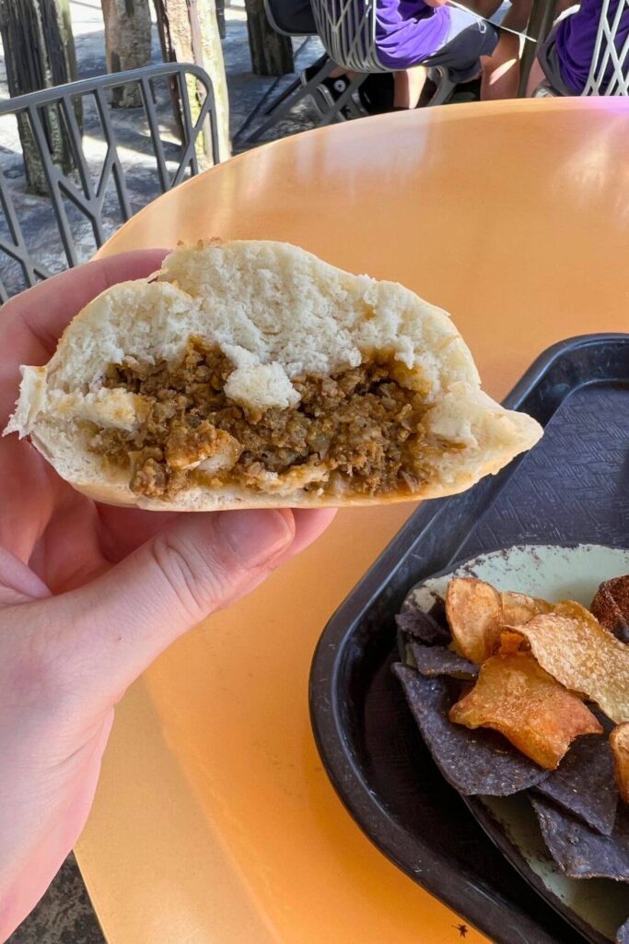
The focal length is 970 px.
<question>How far does the fried food near column 524, row 708 lie from the point of view of this shot? Round it. Don't use digits.</question>
<answer>thirty centimetres</answer>
<question>Can you measure the fried food near column 524, row 708 to the blue corn tortilla chip near column 464, row 744? Round it. Don't use digits.</question>
<answer>two centimetres</answer>
